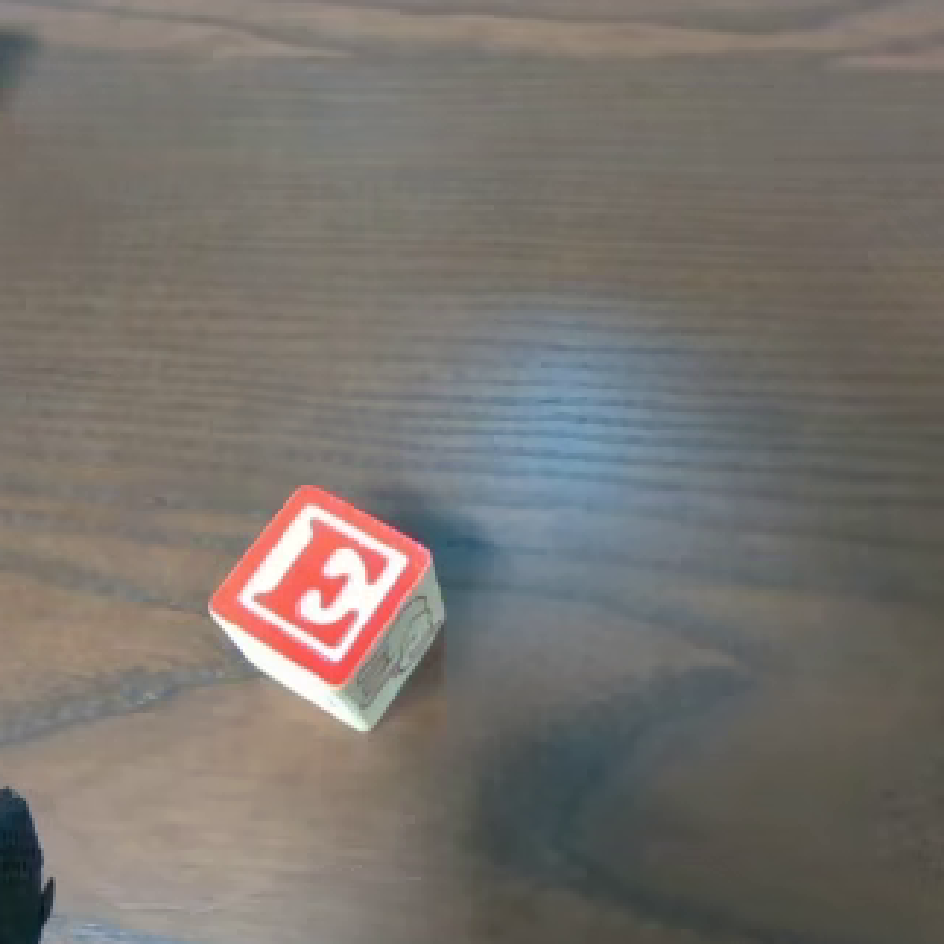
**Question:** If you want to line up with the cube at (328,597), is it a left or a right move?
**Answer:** left

